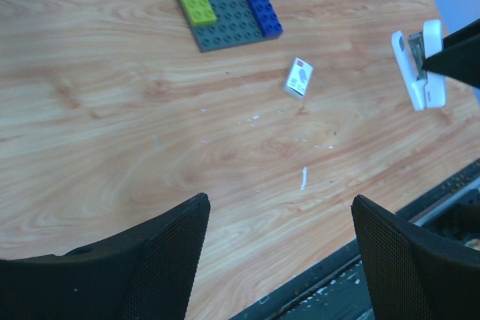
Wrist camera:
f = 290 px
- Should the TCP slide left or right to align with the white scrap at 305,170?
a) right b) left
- a) right
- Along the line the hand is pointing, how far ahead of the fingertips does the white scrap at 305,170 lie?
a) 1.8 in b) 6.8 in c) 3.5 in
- b) 6.8 in
